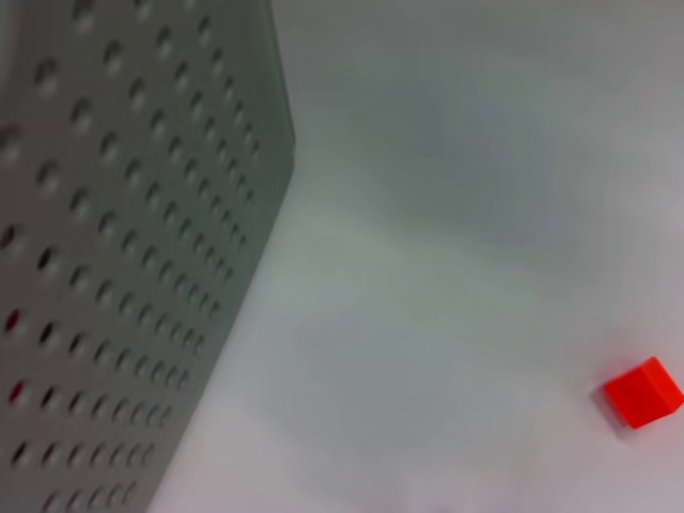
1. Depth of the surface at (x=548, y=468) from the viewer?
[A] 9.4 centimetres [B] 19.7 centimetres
B
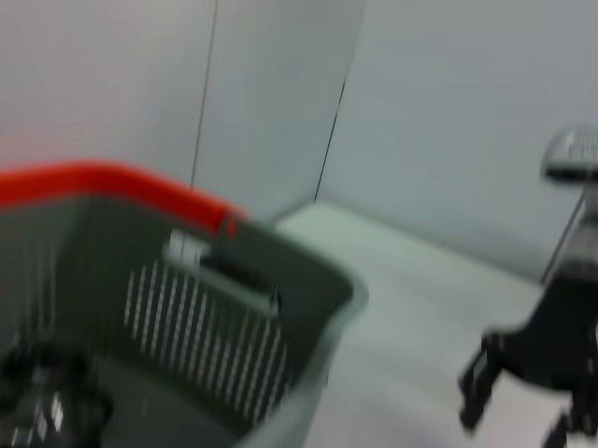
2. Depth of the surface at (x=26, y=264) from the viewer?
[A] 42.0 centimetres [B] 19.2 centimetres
A
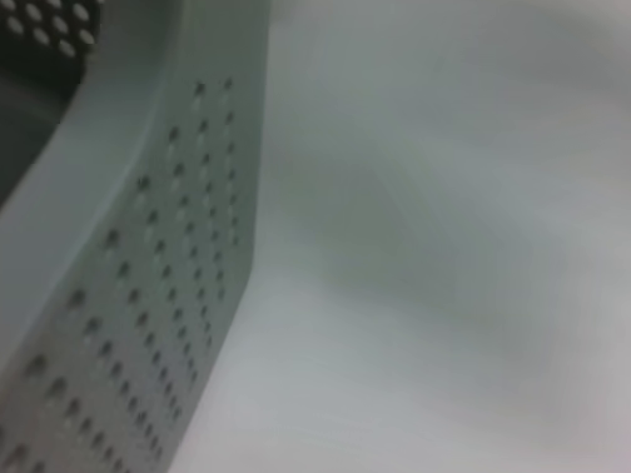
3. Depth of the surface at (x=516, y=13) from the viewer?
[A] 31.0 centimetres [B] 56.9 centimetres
A
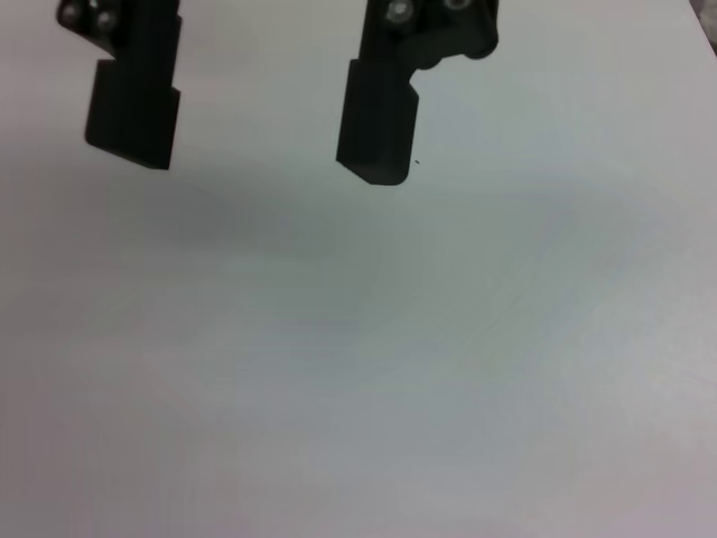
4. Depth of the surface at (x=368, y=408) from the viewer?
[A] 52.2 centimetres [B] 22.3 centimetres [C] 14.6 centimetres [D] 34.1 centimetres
B
